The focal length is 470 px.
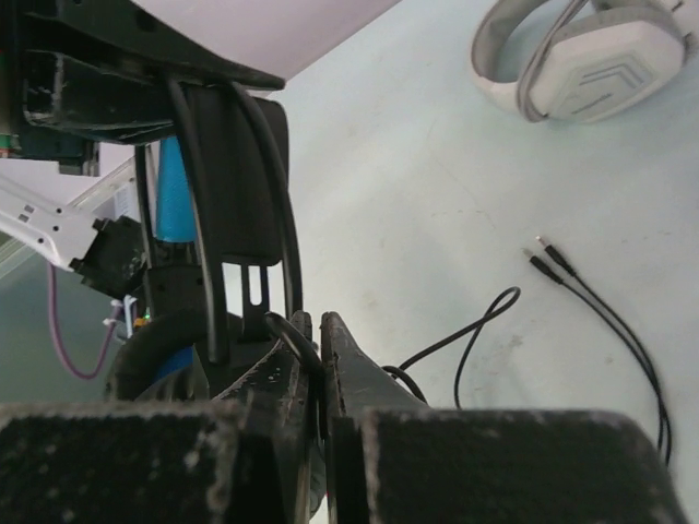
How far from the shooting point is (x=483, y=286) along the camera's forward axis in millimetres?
450

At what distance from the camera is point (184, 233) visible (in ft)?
0.916

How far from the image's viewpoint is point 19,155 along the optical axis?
146 mm

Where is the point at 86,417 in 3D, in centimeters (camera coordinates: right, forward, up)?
(-1.9, 3.3, -1.1)

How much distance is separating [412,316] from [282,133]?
29.9cm

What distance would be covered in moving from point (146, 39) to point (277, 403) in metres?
0.151

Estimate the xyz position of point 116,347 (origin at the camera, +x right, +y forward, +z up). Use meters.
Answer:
(-0.317, 0.617, -0.116)

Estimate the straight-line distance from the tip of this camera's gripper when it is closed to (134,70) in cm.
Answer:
11.2

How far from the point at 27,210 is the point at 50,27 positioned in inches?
15.08

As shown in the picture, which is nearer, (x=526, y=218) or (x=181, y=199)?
(x=181, y=199)

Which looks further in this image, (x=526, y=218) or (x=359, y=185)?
(x=359, y=185)

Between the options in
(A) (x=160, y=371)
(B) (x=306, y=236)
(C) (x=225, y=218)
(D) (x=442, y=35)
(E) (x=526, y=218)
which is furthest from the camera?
(D) (x=442, y=35)

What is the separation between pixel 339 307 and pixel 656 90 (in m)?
0.351

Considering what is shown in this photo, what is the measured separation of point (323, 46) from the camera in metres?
0.763

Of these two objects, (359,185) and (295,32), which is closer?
(359,185)

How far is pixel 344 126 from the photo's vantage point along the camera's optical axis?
61.5 cm

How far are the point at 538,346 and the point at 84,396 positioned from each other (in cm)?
56.3

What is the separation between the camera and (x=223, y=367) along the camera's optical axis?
15.2 cm

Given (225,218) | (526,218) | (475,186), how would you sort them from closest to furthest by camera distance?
(225,218)
(526,218)
(475,186)

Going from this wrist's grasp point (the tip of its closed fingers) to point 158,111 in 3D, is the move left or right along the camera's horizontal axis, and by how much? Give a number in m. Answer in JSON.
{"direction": "left", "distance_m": 0.064}

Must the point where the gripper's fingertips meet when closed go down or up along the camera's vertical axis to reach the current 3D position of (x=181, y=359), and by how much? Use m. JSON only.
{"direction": "down", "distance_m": 0.039}

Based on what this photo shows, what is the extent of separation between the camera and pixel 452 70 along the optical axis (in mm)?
577

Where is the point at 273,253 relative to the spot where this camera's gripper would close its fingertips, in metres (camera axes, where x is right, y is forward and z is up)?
(-0.017, 0.021, 0.021)

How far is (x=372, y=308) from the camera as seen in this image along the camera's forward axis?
19.18 inches

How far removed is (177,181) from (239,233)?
11.1cm

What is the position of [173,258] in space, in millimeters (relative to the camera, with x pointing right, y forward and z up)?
(-113, 295, 2)

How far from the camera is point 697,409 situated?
0.349m
